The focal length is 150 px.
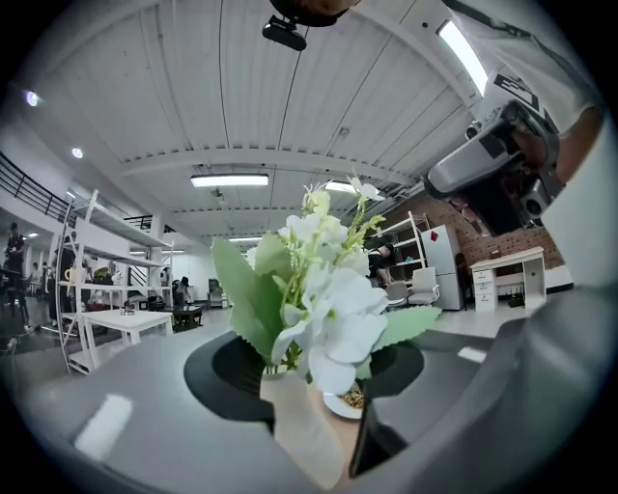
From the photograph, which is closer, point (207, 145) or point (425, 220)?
point (207, 145)

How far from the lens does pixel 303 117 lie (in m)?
1.499

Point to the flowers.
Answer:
[324,288]

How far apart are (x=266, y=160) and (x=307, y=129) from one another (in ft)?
2.357

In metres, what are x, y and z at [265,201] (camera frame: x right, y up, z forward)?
(-1.016, 1.084, 3.446)

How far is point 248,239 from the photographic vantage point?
16.139 feet

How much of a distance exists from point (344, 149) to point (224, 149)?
6.045 ft

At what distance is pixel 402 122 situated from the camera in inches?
59.48

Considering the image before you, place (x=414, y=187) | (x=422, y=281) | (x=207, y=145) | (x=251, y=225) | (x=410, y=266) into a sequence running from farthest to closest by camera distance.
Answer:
(x=251, y=225)
(x=410, y=266)
(x=414, y=187)
(x=422, y=281)
(x=207, y=145)

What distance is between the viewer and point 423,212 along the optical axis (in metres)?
2.829

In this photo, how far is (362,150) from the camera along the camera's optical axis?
2.138 metres

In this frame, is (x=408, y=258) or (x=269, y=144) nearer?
(x=269, y=144)

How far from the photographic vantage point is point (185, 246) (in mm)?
4714

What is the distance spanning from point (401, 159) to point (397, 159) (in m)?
0.087

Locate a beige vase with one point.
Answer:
(301,429)

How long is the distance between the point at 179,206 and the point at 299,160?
3.176 metres

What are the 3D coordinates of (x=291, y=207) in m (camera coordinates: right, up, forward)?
(-0.421, 1.031, 3.957)

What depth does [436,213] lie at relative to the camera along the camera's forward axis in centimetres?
252.2

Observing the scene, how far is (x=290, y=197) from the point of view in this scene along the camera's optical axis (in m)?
3.423
